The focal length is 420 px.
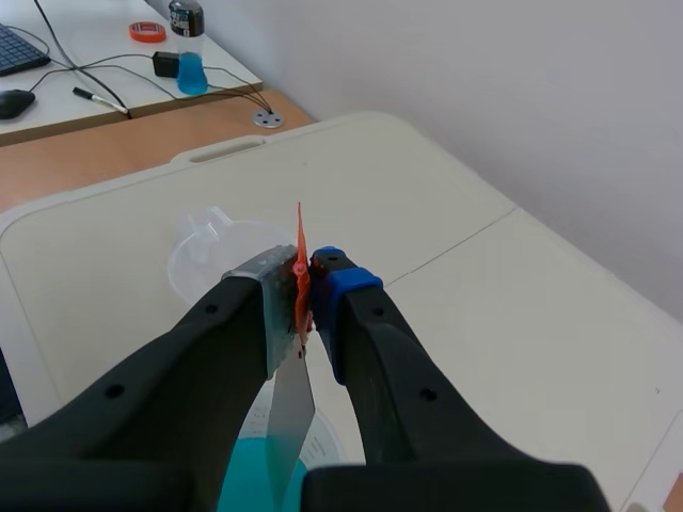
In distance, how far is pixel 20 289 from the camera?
1.140 ft

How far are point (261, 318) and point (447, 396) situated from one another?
0.053 m

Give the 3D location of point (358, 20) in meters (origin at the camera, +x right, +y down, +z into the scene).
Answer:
(0.020, -0.449, 0.799)

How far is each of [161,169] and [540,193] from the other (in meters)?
0.554

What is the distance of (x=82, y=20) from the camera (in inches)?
44.82

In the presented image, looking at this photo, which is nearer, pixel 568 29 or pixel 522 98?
pixel 568 29

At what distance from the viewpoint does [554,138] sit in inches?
24.08

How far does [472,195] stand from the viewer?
0.550m

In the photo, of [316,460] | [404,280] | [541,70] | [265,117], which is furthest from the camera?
[265,117]

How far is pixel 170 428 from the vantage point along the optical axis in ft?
0.226

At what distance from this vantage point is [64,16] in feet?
3.723

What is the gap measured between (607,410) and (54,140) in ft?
3.249

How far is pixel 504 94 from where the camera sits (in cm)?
64.2

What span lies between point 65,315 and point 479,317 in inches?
14.67

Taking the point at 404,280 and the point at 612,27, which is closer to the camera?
the point at 404,280

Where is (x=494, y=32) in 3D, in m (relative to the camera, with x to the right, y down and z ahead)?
(0.220, -0.330, 0.616)

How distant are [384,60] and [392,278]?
1.753 feet

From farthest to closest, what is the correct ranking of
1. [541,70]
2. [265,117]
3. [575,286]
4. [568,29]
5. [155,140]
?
[265,117], [155,140], [541,70], [568,29], [575,286]

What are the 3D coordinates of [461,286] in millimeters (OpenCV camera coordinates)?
(120, 35, 440)

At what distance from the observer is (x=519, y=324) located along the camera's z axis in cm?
41.9

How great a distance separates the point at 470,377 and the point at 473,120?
481 millimetres

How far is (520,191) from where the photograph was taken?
2.257ft

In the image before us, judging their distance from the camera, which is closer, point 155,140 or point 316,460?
point 316,460
